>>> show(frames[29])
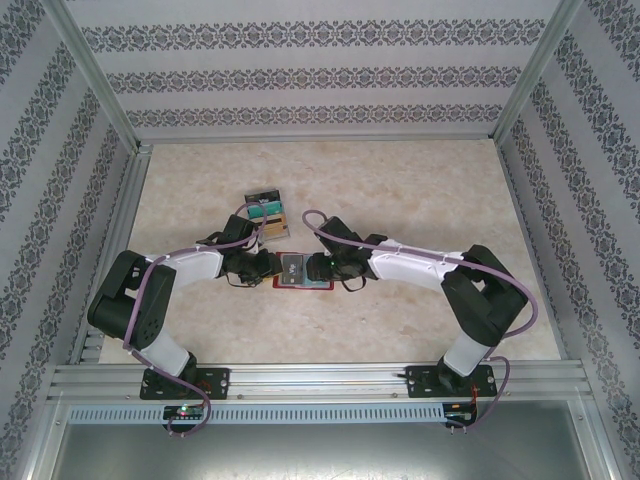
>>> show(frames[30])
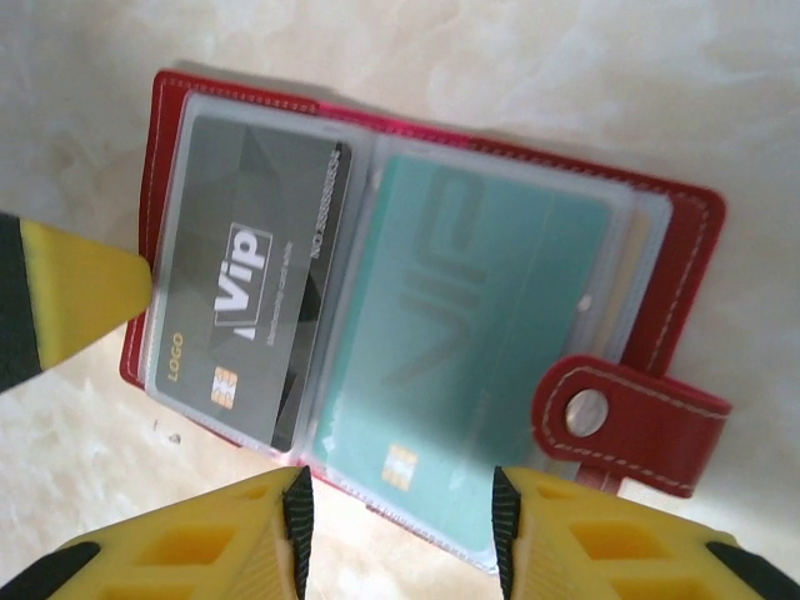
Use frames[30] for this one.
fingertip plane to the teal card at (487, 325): 3.2 cm
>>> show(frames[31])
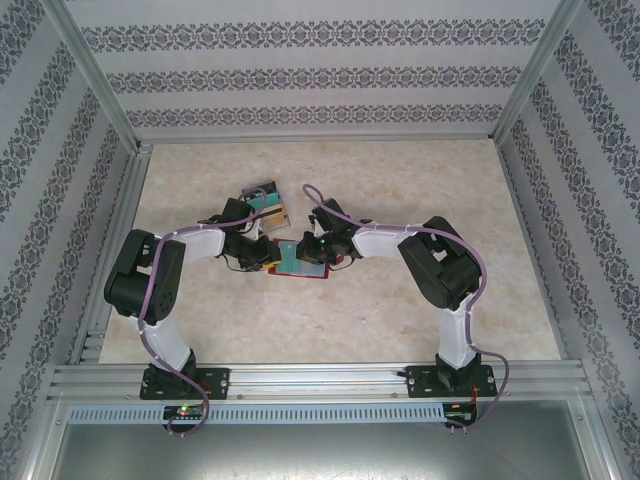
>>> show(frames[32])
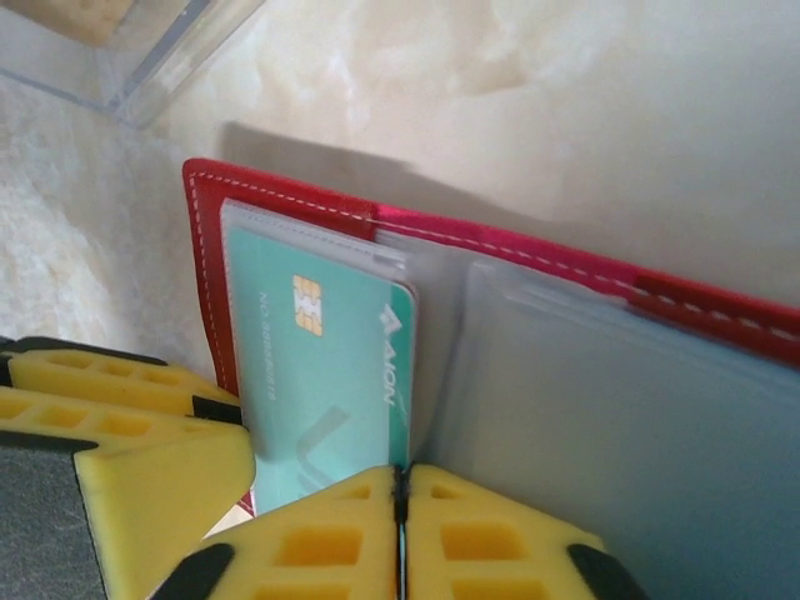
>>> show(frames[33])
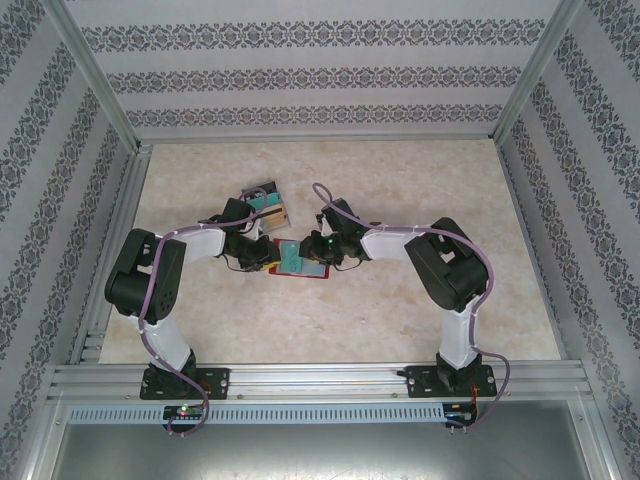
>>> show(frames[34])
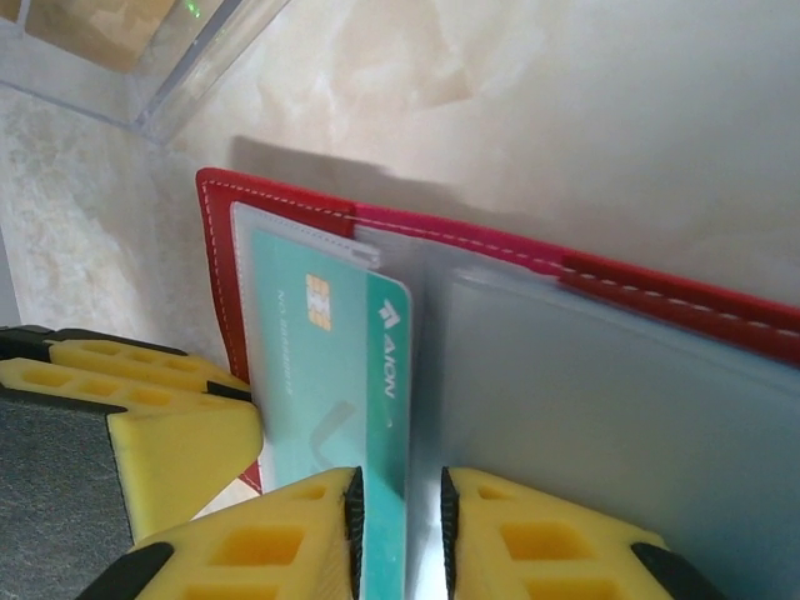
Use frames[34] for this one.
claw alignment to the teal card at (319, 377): 1.9 cm to the left / 0.9 cm up
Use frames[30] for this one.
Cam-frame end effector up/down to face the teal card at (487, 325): Up
